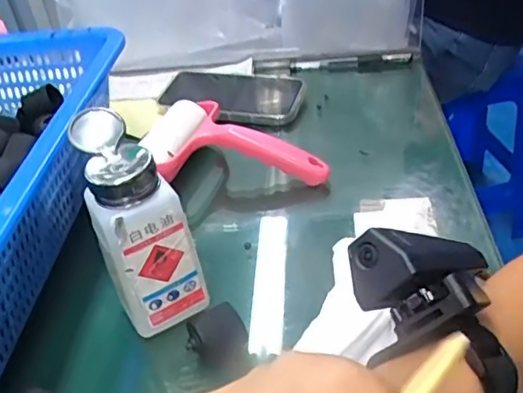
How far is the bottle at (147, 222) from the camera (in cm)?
36.5
